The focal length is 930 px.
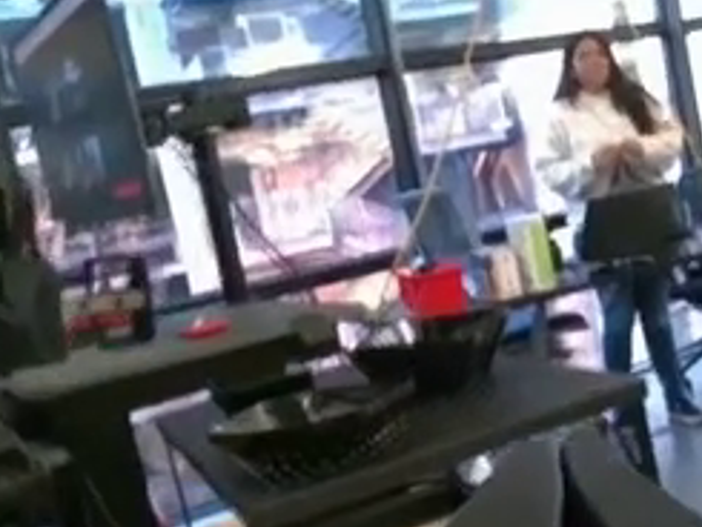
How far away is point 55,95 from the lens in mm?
1629

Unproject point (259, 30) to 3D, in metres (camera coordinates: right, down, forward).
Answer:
(-0.340, -0.907, 3.776)

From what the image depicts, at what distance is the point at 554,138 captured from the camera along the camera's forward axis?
148.72 inches

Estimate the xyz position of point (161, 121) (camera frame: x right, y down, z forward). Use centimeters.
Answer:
(-33.2, -25.3, 175.9)

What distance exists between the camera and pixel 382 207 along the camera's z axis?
3.842 metres

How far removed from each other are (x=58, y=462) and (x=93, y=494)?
2.40 inches

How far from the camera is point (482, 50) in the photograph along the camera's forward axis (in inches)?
156.08

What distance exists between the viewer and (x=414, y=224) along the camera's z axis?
3868 mm

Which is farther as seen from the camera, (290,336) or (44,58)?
(44,58)

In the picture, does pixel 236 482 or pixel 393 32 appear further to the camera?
pixel 393 32

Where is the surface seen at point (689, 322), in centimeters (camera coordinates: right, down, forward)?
(149.9, 25.8, 396.2)

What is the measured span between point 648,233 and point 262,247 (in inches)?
59.88

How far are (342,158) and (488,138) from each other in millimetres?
631

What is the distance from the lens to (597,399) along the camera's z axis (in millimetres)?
503

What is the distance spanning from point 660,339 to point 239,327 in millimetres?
2591

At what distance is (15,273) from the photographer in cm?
53.5

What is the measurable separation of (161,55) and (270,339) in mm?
2608

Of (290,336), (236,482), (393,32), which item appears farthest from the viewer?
(393,32)

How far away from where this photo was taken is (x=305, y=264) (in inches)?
148.50

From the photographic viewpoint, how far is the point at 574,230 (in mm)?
3074

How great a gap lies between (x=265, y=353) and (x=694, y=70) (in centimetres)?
348.8

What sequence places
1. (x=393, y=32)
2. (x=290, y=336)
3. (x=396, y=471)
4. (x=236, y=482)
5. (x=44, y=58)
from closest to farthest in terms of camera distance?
(x=396, y=471) → (x=236, y=482) → (x=290, y=336) → (x=44, y=58) → (x=393, y=32)

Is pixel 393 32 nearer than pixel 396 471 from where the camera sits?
No
